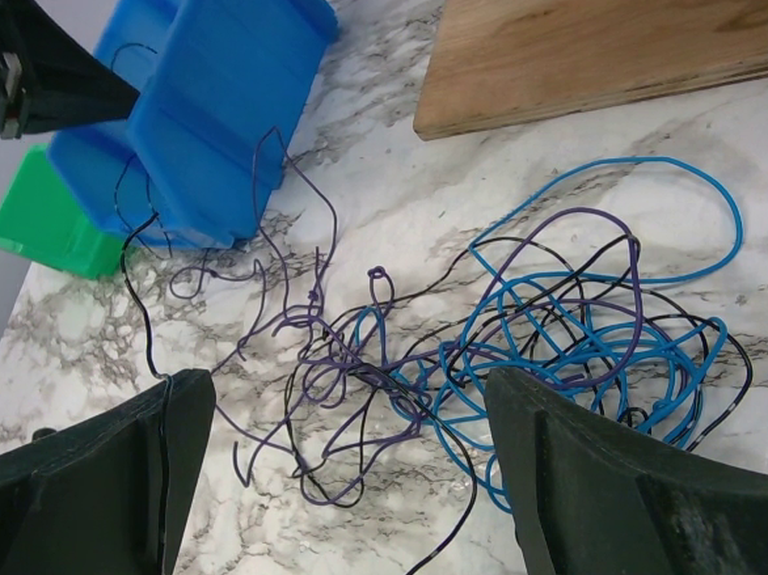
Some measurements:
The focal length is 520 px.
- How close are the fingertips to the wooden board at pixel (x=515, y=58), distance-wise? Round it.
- I'd put it at 22 cm.
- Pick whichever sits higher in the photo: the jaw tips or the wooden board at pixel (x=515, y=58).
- In the photo, the wooden board at pixel (x=515, y=58) appears higher than the jaw tips.
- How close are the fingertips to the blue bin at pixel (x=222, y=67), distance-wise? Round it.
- I'd put it at 28 cm.
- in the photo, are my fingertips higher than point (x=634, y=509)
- Yes.
